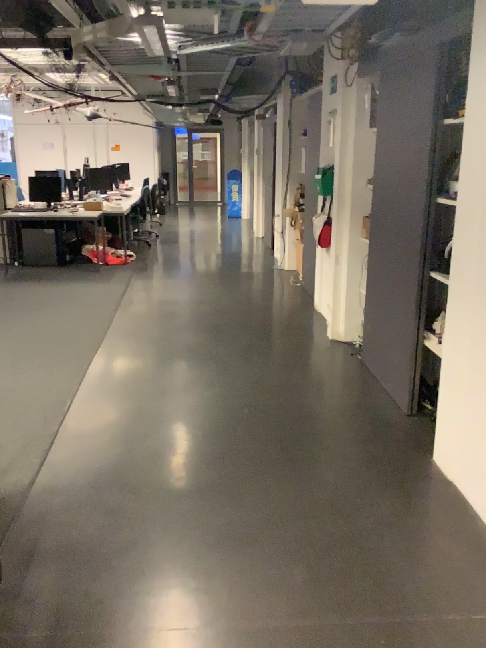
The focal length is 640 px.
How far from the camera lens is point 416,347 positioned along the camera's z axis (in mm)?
3623

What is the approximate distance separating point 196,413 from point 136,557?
1408 mm

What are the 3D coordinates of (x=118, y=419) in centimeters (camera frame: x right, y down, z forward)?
(-72, 56, 370)

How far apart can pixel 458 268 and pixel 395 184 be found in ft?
4.35

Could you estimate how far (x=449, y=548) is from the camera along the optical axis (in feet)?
8.24

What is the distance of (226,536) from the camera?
2592mm

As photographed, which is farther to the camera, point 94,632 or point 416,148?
point 416,148

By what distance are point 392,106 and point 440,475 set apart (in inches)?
88.6

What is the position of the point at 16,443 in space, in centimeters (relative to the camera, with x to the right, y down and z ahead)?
(-121, 64, 336)

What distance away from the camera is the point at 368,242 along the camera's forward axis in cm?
455

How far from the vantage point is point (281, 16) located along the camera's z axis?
2967 millimetres

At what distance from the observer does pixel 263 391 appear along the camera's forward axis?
4132 millimetres

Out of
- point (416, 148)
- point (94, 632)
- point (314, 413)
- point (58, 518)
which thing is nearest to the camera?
point (94, 632)

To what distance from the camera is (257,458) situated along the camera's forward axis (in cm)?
325

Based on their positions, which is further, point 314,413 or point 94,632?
point 314,413

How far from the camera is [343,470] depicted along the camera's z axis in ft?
10.3

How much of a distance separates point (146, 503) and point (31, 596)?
0.71 meters

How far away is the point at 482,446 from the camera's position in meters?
2.76

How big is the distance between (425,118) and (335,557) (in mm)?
2243

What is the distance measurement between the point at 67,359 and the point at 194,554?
2572 mm

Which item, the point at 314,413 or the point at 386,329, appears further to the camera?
the point at 386,329

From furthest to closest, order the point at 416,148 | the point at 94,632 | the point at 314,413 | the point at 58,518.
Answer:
the point at 314,413, the point at 416,148, the point at 58,518, the point at 94,632

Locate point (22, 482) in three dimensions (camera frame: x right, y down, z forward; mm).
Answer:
(-1037, 745, 2972)
